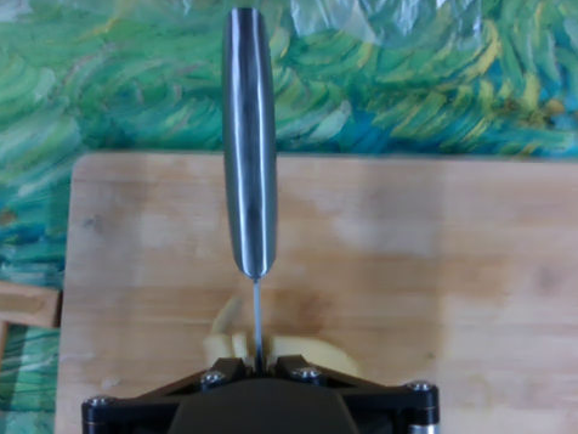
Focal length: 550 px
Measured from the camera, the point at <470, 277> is 31.9cm away.
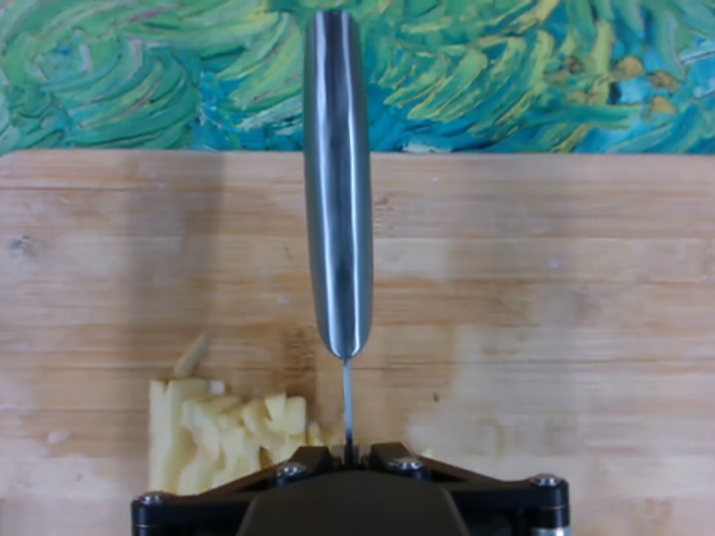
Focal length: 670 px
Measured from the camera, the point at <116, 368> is 30.4cm away.
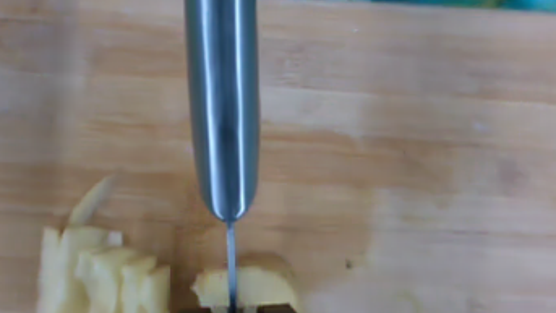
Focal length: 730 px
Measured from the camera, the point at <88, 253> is 29.9cm away.
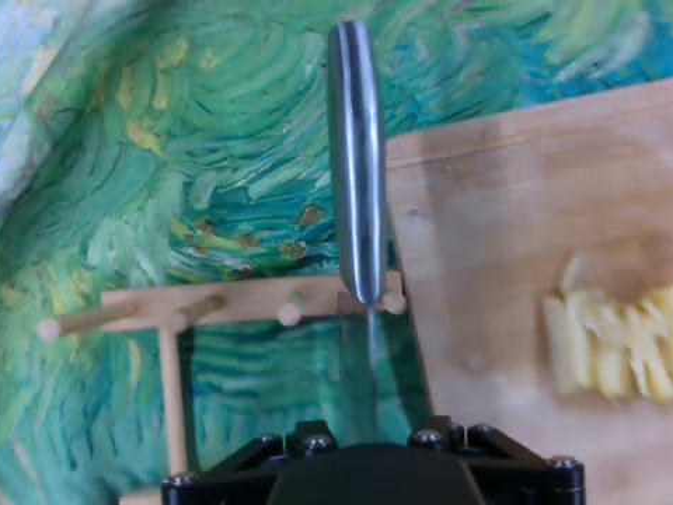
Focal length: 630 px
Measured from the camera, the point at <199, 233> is 34.8cm away.
